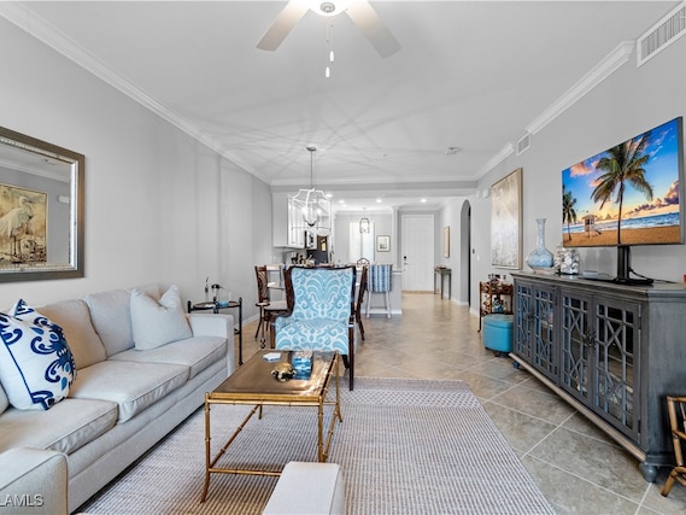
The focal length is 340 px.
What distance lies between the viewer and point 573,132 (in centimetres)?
329

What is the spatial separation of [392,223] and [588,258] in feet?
24.4

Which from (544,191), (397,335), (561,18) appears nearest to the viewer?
(561,18)

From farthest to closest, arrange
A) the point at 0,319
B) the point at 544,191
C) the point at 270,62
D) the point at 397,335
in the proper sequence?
1. the point at 397,335
2. the point at 544,191
3. the point at 270,62
4. the point at 0,319

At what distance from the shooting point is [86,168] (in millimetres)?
2691

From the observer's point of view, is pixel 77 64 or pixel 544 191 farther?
pixel 544 191

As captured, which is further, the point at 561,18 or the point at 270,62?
the point at 270,62

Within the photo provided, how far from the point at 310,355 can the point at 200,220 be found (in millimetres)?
2879

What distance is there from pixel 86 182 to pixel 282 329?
1975 millimetres

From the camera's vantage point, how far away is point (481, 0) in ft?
6.85

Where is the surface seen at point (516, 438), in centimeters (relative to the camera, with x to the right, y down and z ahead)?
(112, 117, 219)

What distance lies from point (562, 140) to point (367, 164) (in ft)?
9.77

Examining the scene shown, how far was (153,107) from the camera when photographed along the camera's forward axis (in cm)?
344

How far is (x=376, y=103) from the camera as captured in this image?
11.4ft

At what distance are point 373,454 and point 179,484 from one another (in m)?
1.05

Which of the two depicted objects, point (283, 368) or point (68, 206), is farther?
point (68, 206)

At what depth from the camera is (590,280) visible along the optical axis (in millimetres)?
2266

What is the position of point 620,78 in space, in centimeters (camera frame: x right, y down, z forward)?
(217, -140, 265)

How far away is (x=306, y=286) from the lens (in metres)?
3.48

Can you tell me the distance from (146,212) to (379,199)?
19.6 ft

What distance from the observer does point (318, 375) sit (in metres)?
1.97

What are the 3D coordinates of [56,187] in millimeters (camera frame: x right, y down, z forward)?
(-2050, -499, 2457)

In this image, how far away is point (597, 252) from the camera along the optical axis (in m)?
2.94
